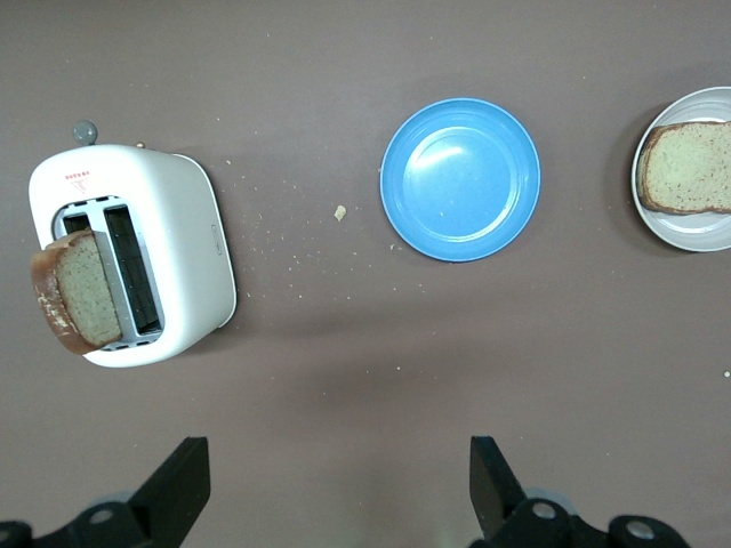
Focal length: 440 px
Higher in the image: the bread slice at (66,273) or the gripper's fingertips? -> the bread slice at (66,273)
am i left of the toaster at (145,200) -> no
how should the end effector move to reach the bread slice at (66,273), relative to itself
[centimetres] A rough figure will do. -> left 25 cm, up 5 cm, forward 22 cm
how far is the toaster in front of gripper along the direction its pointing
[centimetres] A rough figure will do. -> approx. 27 cm
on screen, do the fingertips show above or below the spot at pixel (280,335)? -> below
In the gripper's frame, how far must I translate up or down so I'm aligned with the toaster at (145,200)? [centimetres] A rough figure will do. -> up 11 cm
